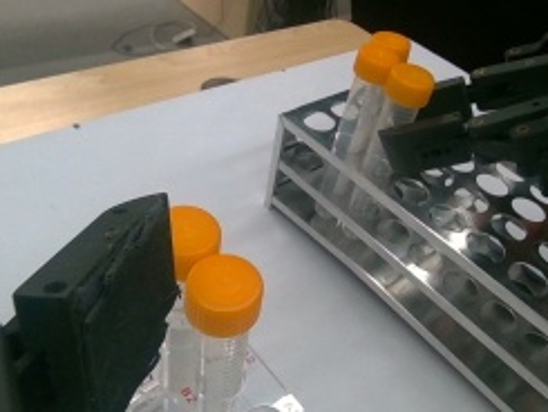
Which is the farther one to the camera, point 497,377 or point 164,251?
point 497,377

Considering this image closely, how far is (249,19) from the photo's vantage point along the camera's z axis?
1828 millimetres

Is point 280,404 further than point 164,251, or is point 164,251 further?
point 280,404

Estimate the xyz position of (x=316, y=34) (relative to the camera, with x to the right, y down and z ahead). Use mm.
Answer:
(53, -208, 591)

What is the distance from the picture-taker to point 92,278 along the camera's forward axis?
0.229 ft

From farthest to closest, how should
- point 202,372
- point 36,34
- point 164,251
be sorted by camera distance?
1. point 36,34
2. point 202,372
3. point 164,251

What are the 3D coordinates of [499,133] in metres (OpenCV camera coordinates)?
(0.091, -0.029, 0.189)

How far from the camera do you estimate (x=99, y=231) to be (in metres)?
0.083

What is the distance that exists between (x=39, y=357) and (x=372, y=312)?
233 millimetres

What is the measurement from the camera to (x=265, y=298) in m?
0.276

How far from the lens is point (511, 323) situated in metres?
0.226

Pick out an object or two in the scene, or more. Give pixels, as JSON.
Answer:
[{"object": "metal rack", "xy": [464, 272]}]

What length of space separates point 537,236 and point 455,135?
7.4 cm

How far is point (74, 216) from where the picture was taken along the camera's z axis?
0.989ft

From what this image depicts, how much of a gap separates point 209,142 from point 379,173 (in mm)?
162

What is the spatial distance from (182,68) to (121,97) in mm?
78

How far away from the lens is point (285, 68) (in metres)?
0.521

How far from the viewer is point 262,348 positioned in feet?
0.828
